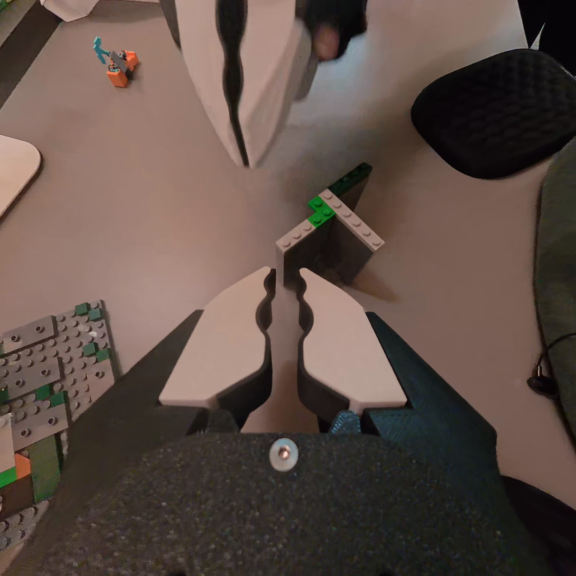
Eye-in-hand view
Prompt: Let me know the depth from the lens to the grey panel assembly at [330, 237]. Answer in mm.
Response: From the viewpoint of this photo, the grey panel assembly at [330, 237] is 169 mm away.

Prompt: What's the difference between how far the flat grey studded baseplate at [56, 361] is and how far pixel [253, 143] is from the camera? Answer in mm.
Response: The front-to-back separation from pixel [253, 143] back to the flat grey studded baseplate at [56, 361] is 50 mm.

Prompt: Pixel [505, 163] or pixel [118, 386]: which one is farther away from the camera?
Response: Comparing how far pixel [505, 163] and pixel [118, 386] are from the camera, the farther is pixel [505, 163].

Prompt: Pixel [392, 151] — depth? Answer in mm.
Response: From the lens, pixel [392, 151] is about 244 mm away.

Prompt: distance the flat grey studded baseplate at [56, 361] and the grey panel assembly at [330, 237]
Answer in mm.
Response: The distance separating the flat grey studded baseplate at [56, 361] and the grey panel assembly at [330, 237] is roughly 209 mm.

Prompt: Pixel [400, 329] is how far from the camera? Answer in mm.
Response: The distance between the lens and pixel [400, 329] is 188 mm.

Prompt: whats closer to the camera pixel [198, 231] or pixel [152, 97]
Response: Looking at pixel [198, 231] and pixel [152, 97], what sits nearer the lens is pixel [198, 231].

